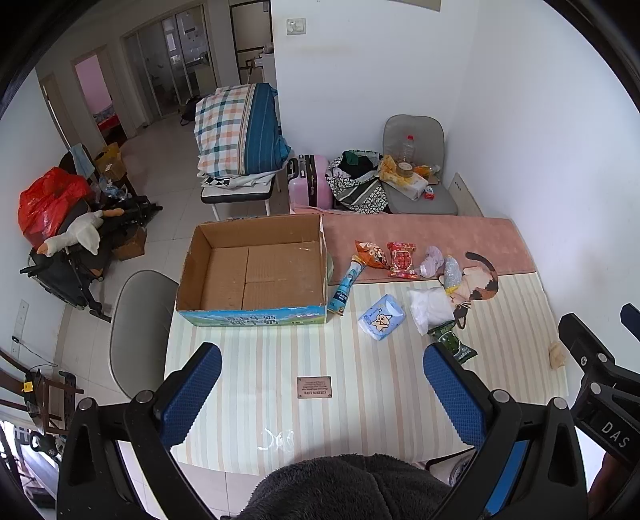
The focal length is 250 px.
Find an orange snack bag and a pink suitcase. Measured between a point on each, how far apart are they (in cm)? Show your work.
Orange snack bag: at (370, 253), depth ≈ 61.4 cm
Pink suitcase: at (310, 182), depth ≈ 116.8 cm
Gap across the image ≈ 43.6 cm
Depth gap = 116.8 - 61.4 = 55.4 cm
Straight-line distance = √(gap across the image² + depth gap²) = √(43.6² + 55.4²) = 70.5 cm
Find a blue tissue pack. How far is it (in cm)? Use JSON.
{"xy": [381, 317], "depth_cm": 53.3}
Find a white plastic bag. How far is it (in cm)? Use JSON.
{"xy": [428, 308], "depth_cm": 51.7}
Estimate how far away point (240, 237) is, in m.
0.632
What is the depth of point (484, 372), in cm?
47.2
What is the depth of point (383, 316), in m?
0.534
